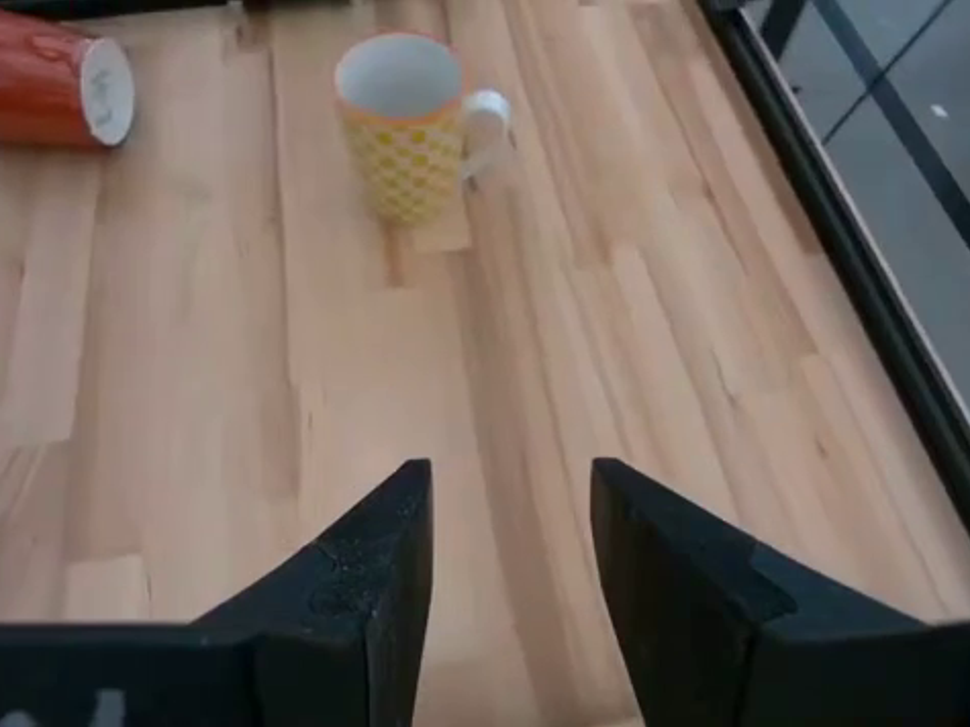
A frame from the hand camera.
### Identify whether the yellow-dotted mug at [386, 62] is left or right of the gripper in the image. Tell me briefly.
Left, judging by the image.

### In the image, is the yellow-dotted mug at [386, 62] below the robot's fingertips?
No.

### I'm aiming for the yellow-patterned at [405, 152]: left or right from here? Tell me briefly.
Left.

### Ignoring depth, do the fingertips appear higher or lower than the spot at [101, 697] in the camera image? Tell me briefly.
In the camera image, the fingertips appear higher than the spot at [101, 697].

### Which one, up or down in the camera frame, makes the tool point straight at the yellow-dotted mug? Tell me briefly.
Shift up, then it points at the yellow-dotted mug.

